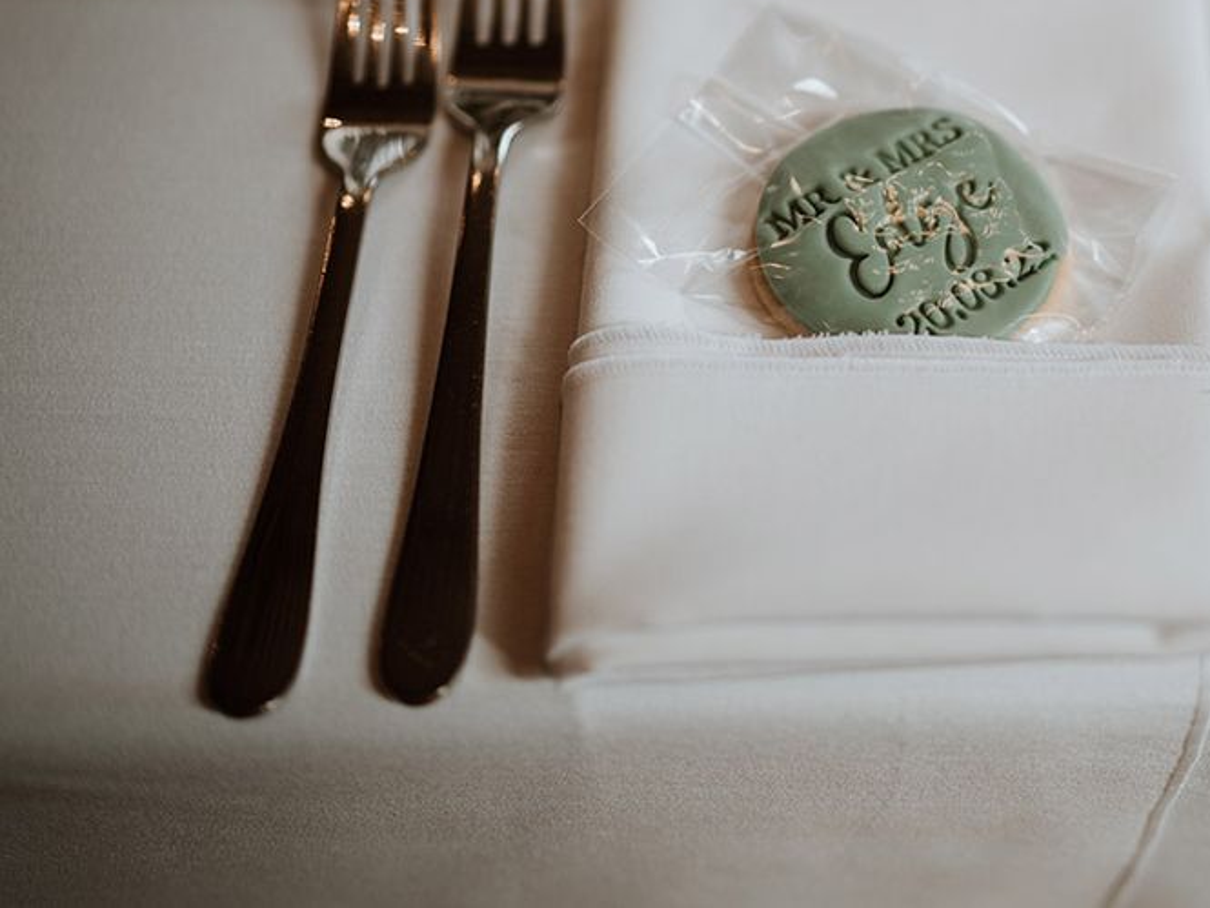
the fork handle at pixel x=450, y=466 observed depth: 0.37 m.
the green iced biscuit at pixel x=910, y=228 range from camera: 0.38 m.
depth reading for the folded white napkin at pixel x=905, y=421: 0.36 m.
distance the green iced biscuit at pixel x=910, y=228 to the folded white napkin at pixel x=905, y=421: 0.05 m.
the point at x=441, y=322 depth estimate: 0.40 m.
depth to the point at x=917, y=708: 0.36 m.
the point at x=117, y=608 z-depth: 0.36 m.
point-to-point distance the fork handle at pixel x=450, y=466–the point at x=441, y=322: 0.04 m.
